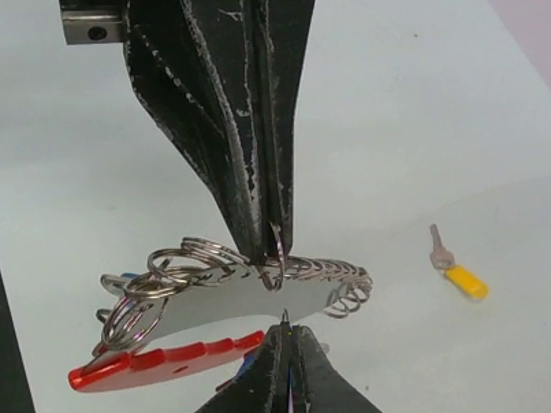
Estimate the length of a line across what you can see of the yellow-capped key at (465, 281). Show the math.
True size ≈ 4.3 cm
Endpoints: (449, 268), (484, 296)
Size in the image = √((484 - 449)² + (296 - 268)²) = 45 px
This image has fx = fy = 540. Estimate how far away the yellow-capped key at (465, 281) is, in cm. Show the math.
Distance from the camera = focal length · true size / size in the image = 540 · 4.3 / 45 = 51.6 cm
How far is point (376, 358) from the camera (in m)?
0.466
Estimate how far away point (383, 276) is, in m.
0.505
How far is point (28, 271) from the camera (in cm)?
41.5
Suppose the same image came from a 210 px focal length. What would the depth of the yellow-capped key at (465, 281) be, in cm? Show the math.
Distance from the camera = focal length · true size / size in the image = 210 · 4.3 / 45 = 20.1 cm
